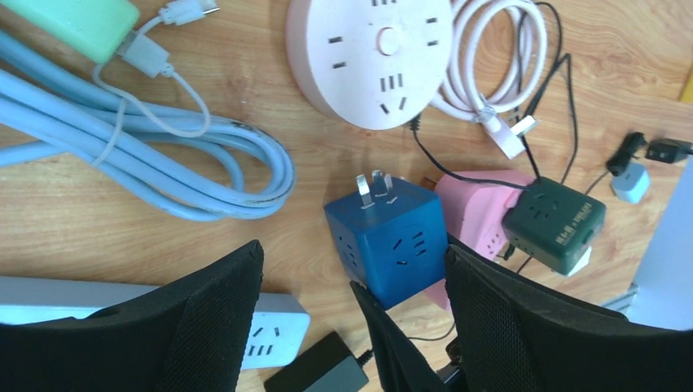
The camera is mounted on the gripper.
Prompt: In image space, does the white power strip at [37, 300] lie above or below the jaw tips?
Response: In the 2D image, the white power strip at [37, 300] is below the jaw tips.

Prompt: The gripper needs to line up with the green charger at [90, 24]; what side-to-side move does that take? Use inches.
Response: Maybe 3.6 inches to the left.

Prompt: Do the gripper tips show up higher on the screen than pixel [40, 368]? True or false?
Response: True.

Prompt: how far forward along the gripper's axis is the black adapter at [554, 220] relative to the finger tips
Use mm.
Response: Roughly 88 millimetres ahead of the tips.

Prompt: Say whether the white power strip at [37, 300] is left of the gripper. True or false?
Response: true

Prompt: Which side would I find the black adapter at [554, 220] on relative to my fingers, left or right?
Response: That's right.

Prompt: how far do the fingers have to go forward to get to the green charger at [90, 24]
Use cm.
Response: 4.2 centimetres forward.

